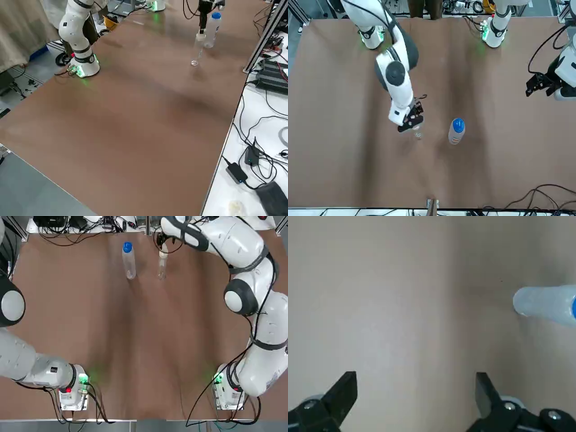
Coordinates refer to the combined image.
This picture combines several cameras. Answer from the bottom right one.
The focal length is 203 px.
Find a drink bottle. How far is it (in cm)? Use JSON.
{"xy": [555, 305], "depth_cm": 40.9}
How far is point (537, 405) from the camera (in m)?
0.63
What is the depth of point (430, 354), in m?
0.61
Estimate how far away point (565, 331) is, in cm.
61.1
